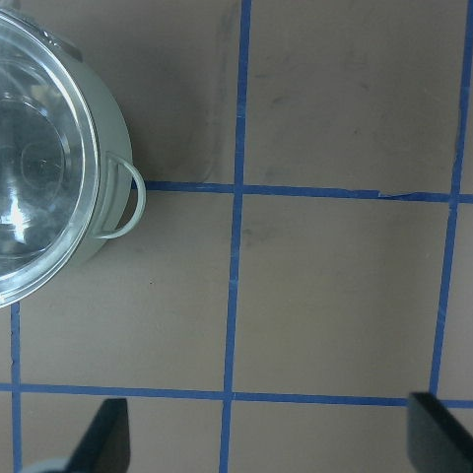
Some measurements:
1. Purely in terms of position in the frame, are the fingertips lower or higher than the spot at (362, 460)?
higher
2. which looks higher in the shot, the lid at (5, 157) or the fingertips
the lid at (5, 157)
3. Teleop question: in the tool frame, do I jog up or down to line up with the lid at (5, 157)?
up
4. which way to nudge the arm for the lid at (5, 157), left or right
left
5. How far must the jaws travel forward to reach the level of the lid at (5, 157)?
approx. 9.3 inches
